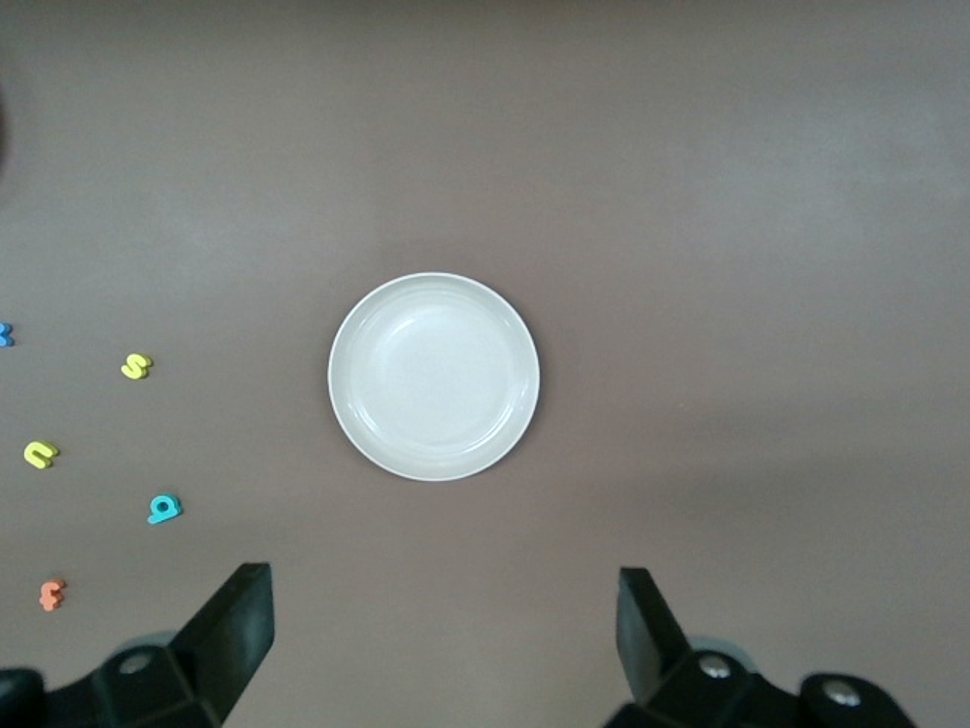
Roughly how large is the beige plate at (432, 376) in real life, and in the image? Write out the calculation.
True span ≈ 20.0 cm
Edge pixels: (328, 377), (540, 377)
Span in pixels = 540 − 328 = 212 px
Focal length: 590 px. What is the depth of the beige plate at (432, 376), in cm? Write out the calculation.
Depth = focal length × true span ÷ span in pixels = 590 × 20.0 ÷ 212 = 55.7 cm
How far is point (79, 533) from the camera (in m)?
0.593
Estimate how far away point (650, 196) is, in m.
0.559
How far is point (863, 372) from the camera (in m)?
0.578
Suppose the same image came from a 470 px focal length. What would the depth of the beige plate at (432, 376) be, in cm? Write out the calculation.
Depth = focal length × true span ÷ span in pixels = 470 × 20.0 ÷ 212 = 44.3 cm
